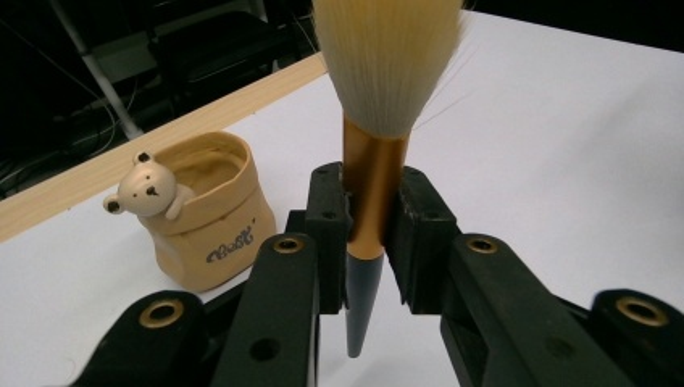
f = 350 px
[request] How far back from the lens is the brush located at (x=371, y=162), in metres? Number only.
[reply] 0.086
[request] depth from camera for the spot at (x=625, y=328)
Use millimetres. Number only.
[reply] 55
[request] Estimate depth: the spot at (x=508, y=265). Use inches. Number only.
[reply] 2.7
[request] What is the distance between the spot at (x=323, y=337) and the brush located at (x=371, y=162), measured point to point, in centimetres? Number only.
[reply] 15.7
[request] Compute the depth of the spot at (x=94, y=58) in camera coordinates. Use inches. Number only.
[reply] 50.3
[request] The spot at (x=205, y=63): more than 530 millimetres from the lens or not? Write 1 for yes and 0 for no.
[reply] 1
